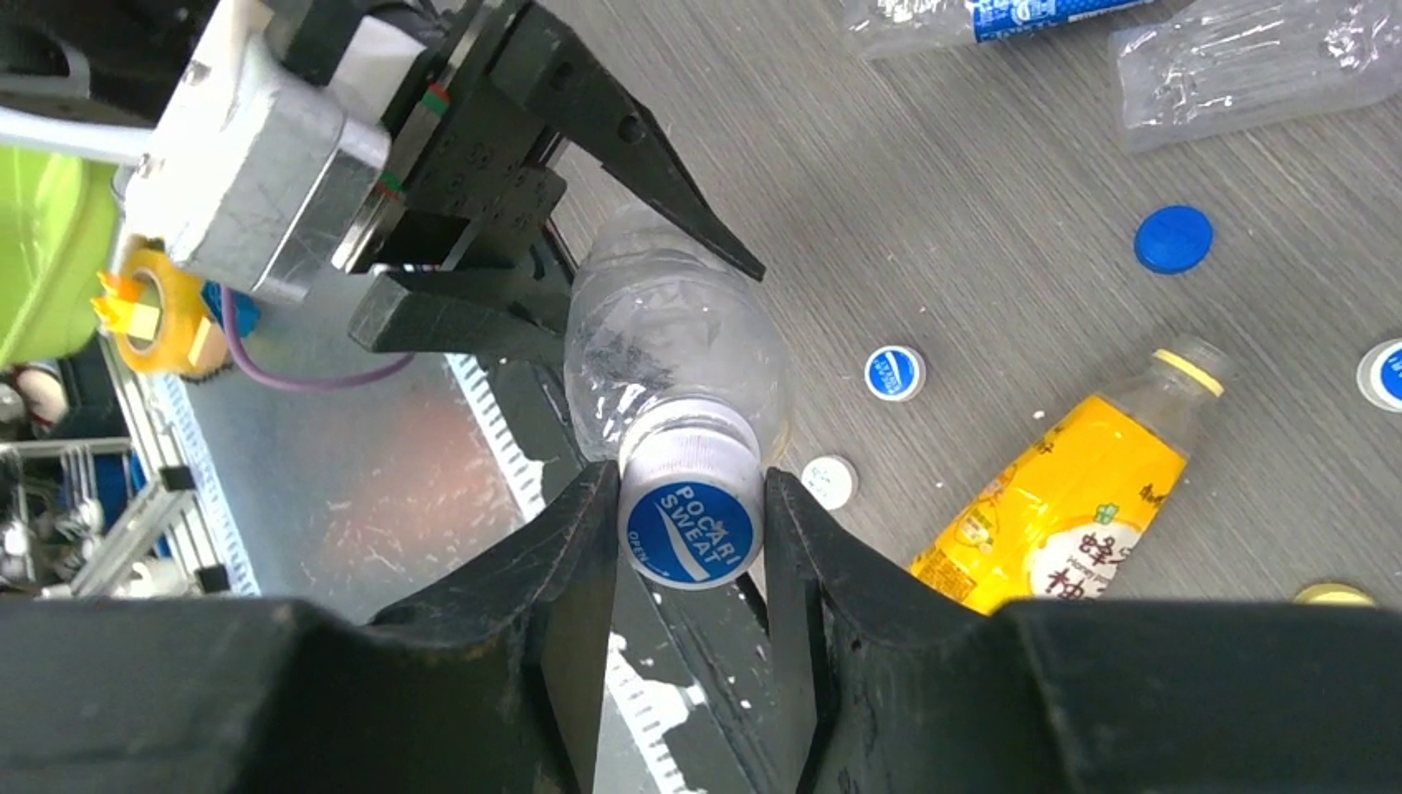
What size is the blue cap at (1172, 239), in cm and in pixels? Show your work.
Real size ≈ 3.1 cm
Edge pixels: (1148, 215), (1197, 264)
Size in the image = sqrt((1197 - 1148)^2 + (264 - 215)^2) = 69 px
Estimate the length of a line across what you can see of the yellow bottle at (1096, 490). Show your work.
Real size ≈ 5.8 cm
Edge pixels: (1043, 437), (1142, 536)
Size in the image = sqrt((1142 - 1043)^2 + (536 - 437)^2) = 140 px
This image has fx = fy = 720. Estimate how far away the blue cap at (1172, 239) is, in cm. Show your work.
Depth = focal length * real size / size in the image = 720 * 3.1 / 69 = 32.3 cm
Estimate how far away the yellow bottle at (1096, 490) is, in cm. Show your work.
Depth = focal length * real size / size in the image = 720 * 5.8 / 140 = 29.8 cm
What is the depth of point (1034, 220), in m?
0.360
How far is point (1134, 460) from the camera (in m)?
0.300
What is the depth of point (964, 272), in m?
0.377
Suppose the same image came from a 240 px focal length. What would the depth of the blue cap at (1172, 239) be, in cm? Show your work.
Depth = focal length * real size / size in the image = 240 * 3.1 / 69 = 10.8 cm
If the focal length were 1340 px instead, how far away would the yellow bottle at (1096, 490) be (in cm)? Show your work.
Depth = focal length * real size / size in the image = 1340 * 5.8 / 140 = 55.5 cm
